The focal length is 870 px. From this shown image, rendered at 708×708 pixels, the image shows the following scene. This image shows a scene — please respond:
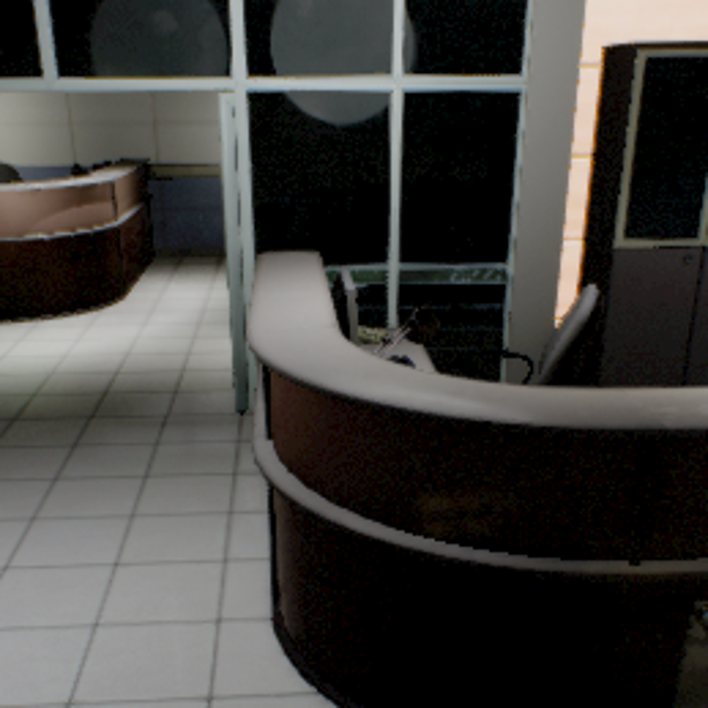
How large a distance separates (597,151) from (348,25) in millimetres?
1637

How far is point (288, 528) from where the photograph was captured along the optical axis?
312 centimetres

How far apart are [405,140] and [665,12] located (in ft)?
5.38

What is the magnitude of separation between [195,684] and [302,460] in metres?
0.96

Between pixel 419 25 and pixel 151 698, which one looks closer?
pixel 151 698

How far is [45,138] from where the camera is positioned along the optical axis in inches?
435

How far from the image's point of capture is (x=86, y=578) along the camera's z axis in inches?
150

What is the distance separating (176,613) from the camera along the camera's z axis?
3.53m

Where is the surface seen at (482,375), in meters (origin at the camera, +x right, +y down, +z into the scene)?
(0.86, 0.18, 5.97)

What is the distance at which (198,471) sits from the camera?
4.95 meters

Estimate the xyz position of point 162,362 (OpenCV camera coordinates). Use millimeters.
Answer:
(-1535, 106, 7032)

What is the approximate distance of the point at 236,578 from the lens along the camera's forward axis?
150 inches

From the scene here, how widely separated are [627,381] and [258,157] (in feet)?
8.62

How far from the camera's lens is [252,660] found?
10.6 feet

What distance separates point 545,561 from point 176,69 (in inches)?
155

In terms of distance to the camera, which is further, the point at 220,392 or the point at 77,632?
the point at 220,392

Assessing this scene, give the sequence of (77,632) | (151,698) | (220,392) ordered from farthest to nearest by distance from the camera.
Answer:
(220,392) → (77,632) → (151,698)

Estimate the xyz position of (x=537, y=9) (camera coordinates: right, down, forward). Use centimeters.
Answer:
(104, -191, 533)

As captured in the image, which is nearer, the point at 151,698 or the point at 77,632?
the point at 151,698

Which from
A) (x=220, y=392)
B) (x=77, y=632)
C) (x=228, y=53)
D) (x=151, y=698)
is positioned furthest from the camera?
(x=220, y=392)

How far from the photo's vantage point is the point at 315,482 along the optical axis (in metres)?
2.85

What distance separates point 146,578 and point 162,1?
3264 mm

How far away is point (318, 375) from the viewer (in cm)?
269
